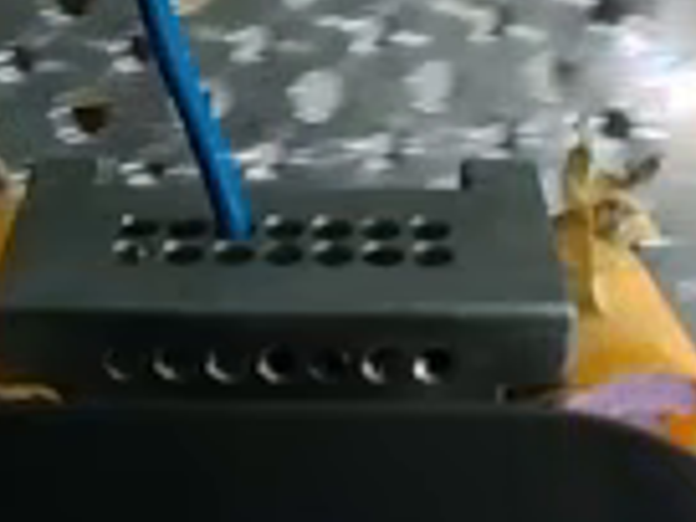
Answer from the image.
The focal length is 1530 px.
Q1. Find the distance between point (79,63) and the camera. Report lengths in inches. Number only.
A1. 10.1

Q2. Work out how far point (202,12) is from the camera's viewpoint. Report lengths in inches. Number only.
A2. 10.1

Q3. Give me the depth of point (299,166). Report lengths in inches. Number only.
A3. 10.4

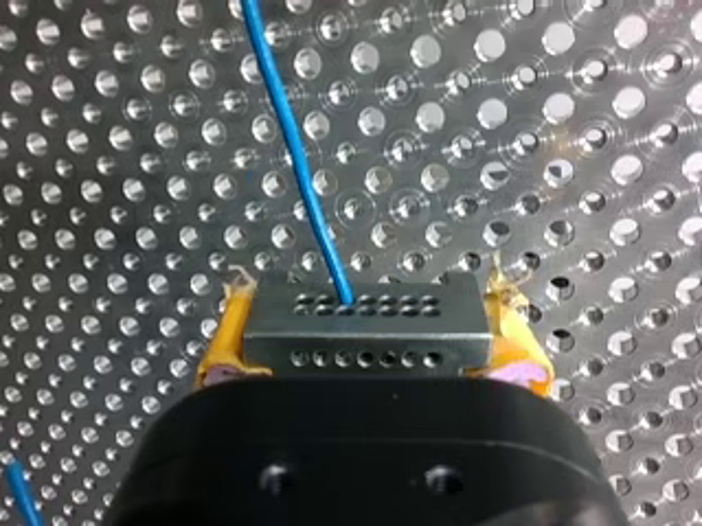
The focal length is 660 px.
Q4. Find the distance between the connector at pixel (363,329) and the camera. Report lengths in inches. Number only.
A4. 4.5

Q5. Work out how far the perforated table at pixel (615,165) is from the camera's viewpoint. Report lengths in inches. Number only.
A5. 7.9

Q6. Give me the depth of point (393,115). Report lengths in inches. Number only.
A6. 8.5

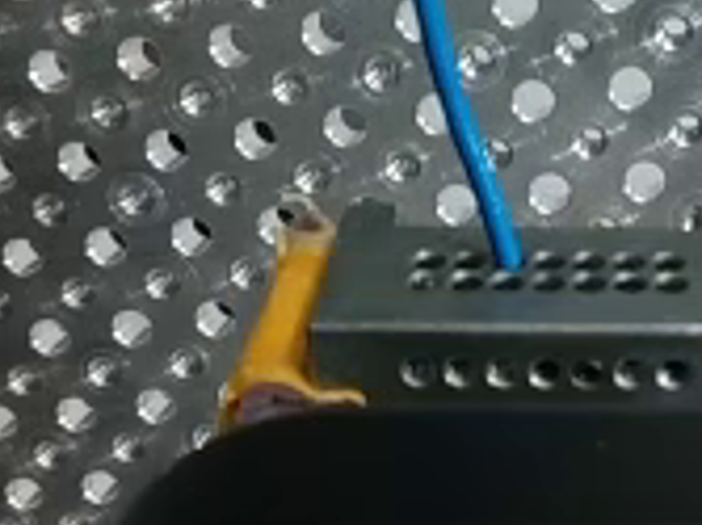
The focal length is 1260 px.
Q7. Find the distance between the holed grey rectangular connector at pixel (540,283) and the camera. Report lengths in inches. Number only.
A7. 4.4

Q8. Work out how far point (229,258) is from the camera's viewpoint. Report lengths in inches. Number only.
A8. 11.1

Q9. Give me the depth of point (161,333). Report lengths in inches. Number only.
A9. 11.6

